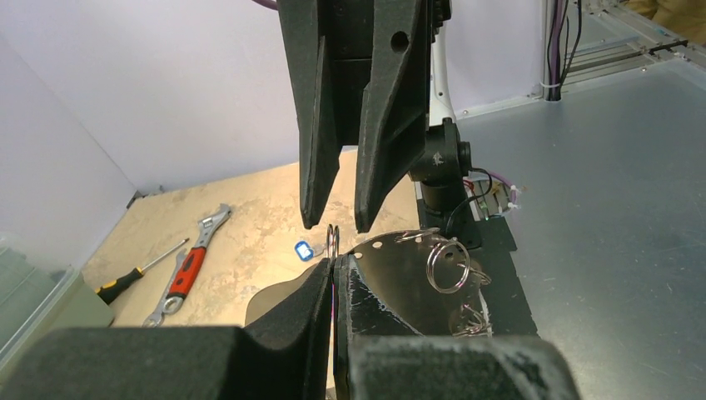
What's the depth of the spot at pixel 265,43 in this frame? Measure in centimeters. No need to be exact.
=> 70 centimeters.
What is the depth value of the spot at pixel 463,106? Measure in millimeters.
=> 771 millimeters.
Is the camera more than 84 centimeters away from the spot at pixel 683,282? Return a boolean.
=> False
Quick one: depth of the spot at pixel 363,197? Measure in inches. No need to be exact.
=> 6 inches.
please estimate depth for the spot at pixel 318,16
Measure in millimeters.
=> 163 millimeters.
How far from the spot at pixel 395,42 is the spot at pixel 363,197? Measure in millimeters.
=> 70 millimeters.
